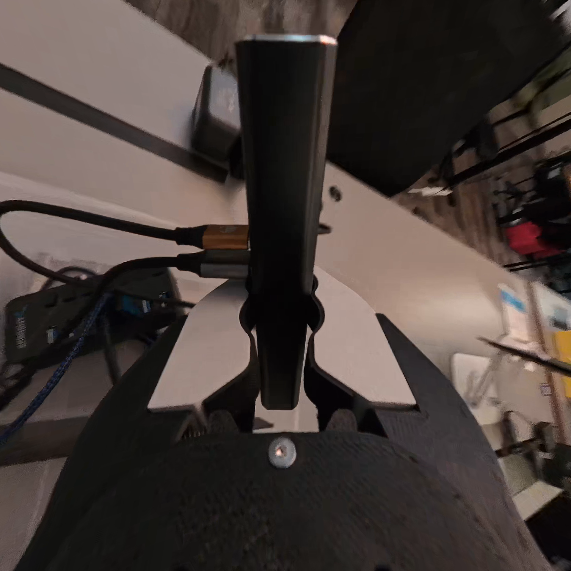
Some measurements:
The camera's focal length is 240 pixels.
(1) depth of the spot at pixel [106, 253] relative to the black USB hub at pixel [284, 154], how much more
Give it in cm. Just the number.
Solution: 15.8
(2) depth of the spot at pixel [120, 134] relative to the orange-sleeved plug at pixel [227, 238], how much more
Give it in cm. Just the number.
Solution: 15.5
(3) depth of the spot at pixel [141, 93] relative to the spot at pixel [534, 570], how much more
Give it in cm. Just the number.
Solution: 23.2
(4) depth of the spot at pixel [333, 152] relative to the spot at pixel [117, 128], how much more
Give it in cm. Just the number.
Solution: 34.0
(5) I want to know how far the spot at pixel [478, 86] is from the camera. Give it in cm. Just the number.
Solution: 52.2
(6) Please compute the straight-line distance between the spot at pixel [120, 134] and the spot at pixel [333, 152]. Give it in cm. Just the number.
Solution: 48.0
(7) What's the as-the-crow-flies distance from the black USB hub at pixel [284, 154] to the orange-sleeved plug at pixel [227, 238] in cm? Just the number.
Solution: 4.1
